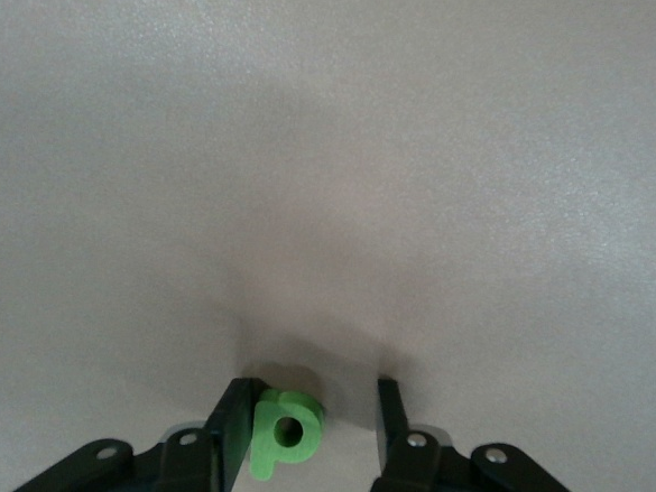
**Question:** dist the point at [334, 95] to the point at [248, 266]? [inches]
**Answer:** 2.4

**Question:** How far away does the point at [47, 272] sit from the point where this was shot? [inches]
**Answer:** 6.0

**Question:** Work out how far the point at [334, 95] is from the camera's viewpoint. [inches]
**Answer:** 5.3

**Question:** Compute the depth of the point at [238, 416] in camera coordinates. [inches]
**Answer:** 5.5

